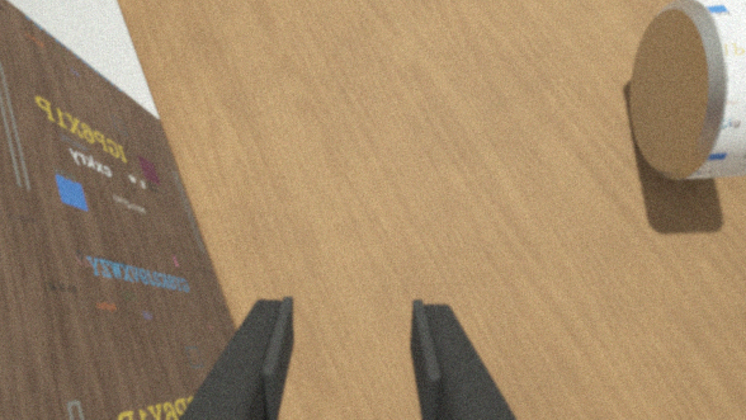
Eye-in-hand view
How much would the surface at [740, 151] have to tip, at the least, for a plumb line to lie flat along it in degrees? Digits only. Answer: 24
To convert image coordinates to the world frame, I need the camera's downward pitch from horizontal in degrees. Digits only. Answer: 74
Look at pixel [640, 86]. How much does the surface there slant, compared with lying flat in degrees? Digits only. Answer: 90
